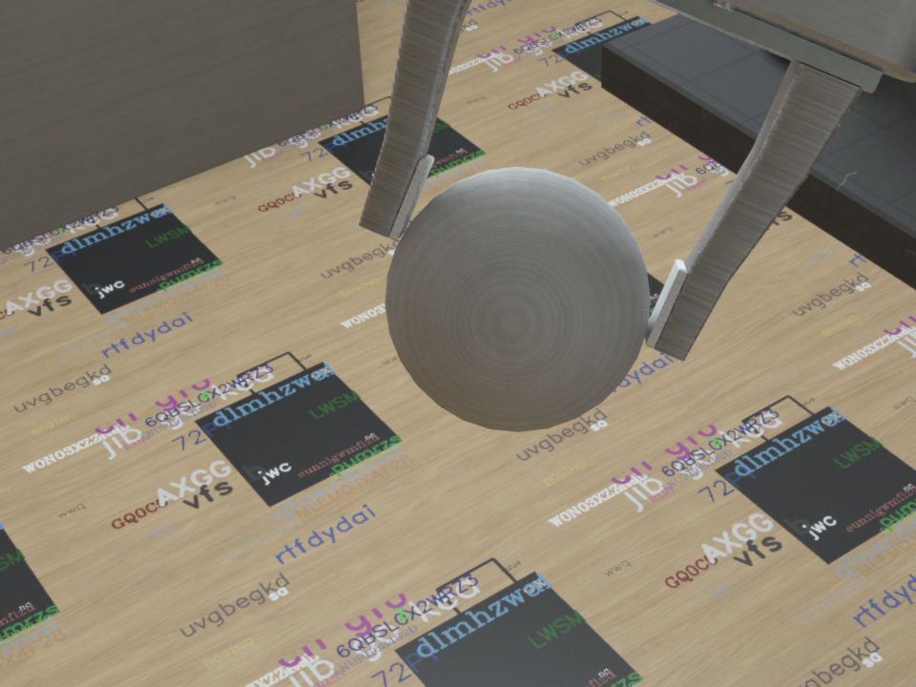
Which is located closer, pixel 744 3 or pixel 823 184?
pixel 744 3

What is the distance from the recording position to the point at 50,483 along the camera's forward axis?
169.0 cm

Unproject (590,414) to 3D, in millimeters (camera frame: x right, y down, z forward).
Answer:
(142, 76, 1742)

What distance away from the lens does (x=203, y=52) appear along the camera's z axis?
2.029 metres

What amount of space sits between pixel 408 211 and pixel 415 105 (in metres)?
0.026

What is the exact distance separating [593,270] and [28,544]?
1342mm

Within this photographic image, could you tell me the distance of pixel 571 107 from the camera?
222.1 cm

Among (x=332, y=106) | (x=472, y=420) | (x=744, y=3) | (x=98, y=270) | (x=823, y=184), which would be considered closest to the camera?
(x=744, y=3)

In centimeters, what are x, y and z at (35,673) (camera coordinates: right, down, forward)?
(-38.9, 30.4, 149.8)

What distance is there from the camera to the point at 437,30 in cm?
39.0

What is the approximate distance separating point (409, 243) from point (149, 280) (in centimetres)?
159.9

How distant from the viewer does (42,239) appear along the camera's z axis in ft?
6.650

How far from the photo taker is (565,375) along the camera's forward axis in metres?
0.385

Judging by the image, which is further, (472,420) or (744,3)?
(472,420)

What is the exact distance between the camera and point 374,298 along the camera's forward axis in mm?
1911

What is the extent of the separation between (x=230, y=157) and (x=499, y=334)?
1803 millimetres

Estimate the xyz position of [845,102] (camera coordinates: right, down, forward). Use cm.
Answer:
(9.2, -5.7, 38.4)

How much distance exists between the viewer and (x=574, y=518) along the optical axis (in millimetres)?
1624

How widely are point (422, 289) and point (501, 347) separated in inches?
0.96

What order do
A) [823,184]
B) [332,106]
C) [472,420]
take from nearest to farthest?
1. [472,420]
2. [823,184]
3. [332,106]

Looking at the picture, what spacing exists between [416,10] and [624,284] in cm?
8.3

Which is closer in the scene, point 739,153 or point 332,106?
point 739,153

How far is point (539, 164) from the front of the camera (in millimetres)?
2115
